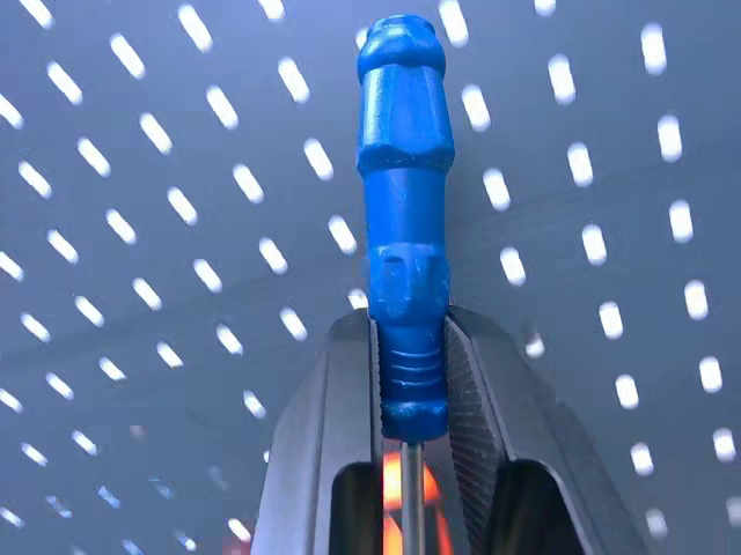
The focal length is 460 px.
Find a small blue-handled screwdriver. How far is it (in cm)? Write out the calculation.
Pixel: (404, 197)
Edges: (368, 285), (448, 285)
Size in pixels = 448 − 368 = 80 px
Actual size ≈ 1.6 cm
Distance = focal length × actual size ÷ size in pixels = 460 × 1.6 ÷ 80 = 9.2 cm
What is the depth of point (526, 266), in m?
0.128
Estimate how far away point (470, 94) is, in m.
0.119
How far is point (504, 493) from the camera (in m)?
0.061
